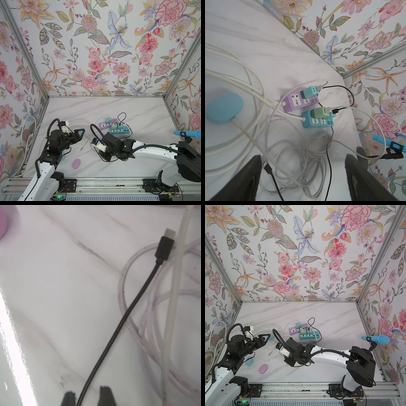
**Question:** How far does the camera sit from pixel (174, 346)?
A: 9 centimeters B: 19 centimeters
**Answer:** B: 19 centimeters

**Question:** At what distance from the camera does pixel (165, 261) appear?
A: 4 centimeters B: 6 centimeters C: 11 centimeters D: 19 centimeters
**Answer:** D: 19 centimeters

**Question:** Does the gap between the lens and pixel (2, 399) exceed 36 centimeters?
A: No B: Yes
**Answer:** A: No

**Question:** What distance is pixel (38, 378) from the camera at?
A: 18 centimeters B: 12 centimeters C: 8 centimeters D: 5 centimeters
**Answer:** A: 18 centimeters

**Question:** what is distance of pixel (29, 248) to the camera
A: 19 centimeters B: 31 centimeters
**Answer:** A: 19 centimeters

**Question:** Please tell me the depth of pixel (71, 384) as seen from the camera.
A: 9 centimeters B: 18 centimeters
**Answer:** B: 18 centimeters

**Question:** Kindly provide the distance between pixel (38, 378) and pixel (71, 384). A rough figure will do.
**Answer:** 3 centimeters

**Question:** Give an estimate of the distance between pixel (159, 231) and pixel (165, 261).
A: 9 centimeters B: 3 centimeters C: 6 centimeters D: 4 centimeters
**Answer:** B: 3 centimeters

